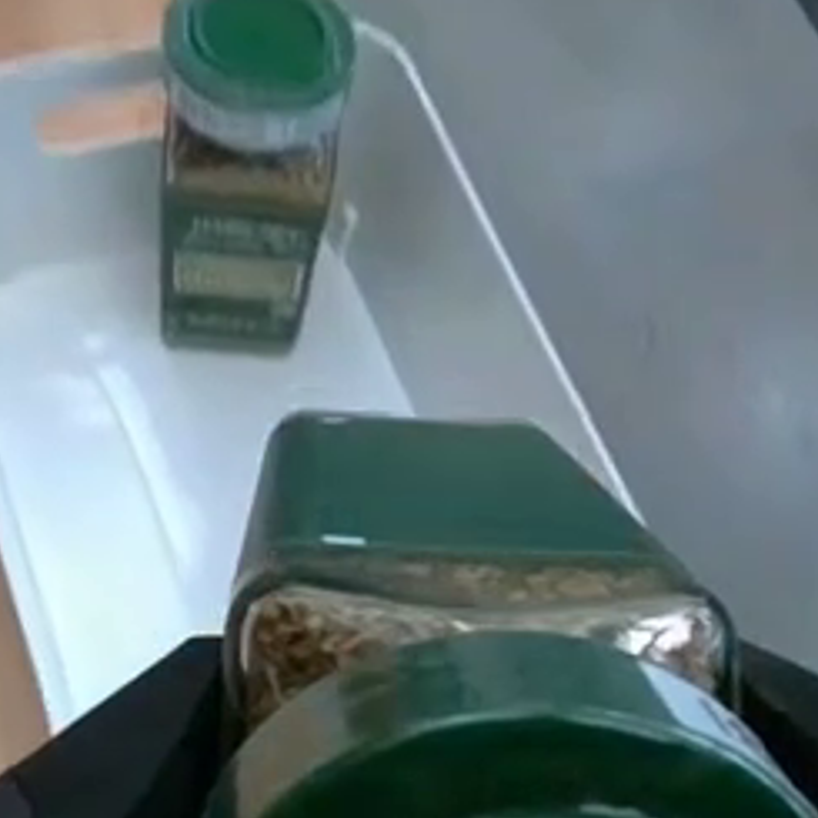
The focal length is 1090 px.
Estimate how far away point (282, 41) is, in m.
0.248
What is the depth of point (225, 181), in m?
0.263
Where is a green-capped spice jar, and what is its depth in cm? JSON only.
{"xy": [258, 45], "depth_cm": 24.6}
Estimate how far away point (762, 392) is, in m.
1.403
